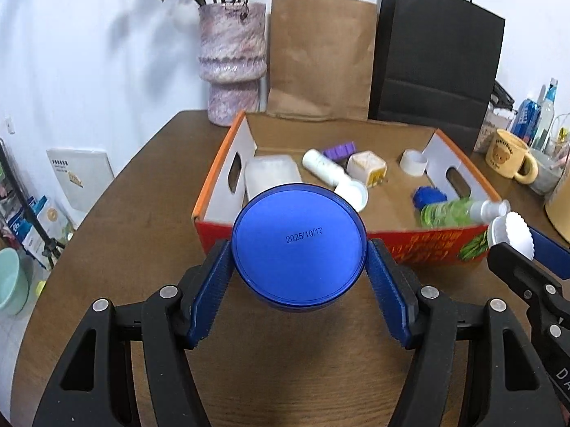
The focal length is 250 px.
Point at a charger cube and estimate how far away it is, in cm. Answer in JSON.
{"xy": [366, 167], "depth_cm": 33.0}
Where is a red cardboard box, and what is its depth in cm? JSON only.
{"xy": [423, 242], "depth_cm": 20.3}
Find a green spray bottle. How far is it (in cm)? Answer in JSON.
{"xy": [460, 212], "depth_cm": 21.6}
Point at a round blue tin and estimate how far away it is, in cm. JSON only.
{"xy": [298, 242], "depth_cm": 11.6}
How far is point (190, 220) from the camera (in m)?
0.27
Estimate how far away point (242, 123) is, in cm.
34.3
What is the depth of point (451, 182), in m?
0.32
